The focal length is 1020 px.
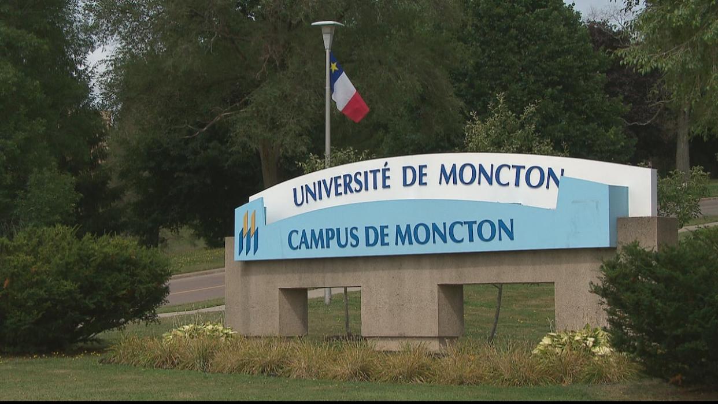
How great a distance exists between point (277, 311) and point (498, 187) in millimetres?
4518

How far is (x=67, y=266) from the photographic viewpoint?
54.1 feet

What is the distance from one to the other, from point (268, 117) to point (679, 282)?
86.9ft

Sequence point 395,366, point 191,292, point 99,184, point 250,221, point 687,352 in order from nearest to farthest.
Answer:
point 687,352 → point 395,366 → point 250,221 → point 191,292 → point 99,184

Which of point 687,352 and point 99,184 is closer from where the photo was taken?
point 687,352

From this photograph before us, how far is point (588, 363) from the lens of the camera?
12.3 meters

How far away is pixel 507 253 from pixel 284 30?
987 inches

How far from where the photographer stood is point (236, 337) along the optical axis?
50.9 ft

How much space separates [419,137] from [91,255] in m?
26.2

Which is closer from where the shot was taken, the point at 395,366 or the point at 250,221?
the point at 395,366

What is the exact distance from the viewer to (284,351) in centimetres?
1390

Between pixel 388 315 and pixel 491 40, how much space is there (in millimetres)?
27813

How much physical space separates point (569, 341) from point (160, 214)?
36399mm

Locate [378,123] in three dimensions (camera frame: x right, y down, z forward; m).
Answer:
(0.90, -3.64, 47.50)

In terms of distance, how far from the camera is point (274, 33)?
3769cm

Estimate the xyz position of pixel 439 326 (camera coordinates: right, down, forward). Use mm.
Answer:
(1173, 1816, 14828)

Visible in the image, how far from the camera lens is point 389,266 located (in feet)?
50.2

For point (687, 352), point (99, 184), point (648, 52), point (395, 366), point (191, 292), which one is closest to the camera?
point (687, 352)

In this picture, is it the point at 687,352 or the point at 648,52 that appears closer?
the point at 687,352

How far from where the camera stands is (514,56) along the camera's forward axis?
40844 mm

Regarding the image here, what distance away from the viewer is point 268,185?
3828 cm

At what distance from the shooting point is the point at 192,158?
45344 mm

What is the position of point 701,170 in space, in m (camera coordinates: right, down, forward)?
(7.46, -0.69, 22.19)
